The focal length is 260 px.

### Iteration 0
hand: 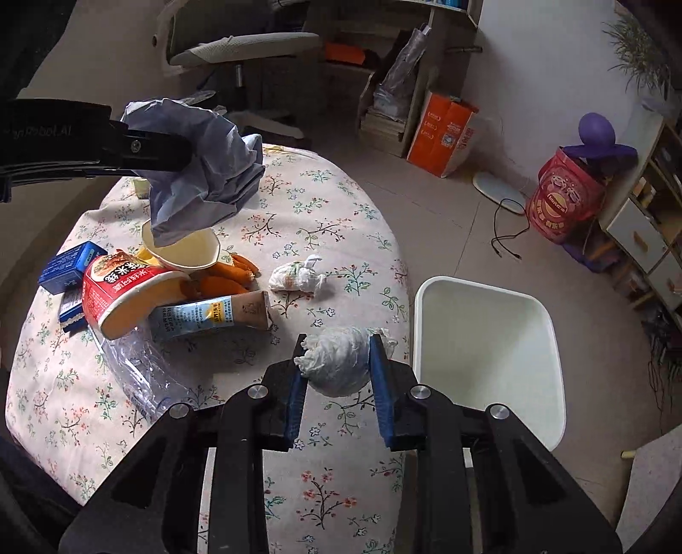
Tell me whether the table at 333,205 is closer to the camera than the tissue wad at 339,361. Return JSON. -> {"estimate": false}

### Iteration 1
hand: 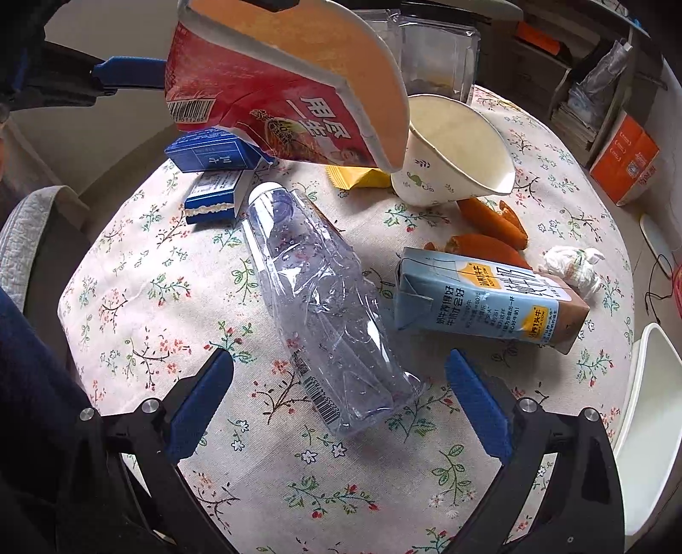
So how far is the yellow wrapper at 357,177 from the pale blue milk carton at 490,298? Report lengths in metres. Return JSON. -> {"estimate_m": 0.146}
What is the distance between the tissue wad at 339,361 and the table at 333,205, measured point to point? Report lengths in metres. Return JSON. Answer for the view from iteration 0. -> {"estimate_m": 0.305}
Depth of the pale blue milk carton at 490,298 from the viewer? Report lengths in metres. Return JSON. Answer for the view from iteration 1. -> {"estimate_m": 0.117}
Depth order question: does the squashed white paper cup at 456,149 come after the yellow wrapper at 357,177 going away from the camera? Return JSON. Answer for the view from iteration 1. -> {"estimate": false}
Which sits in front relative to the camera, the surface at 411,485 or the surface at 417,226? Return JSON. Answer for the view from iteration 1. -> {"estimate": "surface at 411,485"}
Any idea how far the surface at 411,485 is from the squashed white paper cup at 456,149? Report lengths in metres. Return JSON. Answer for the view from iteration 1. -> {"estimate_m": 0.210}
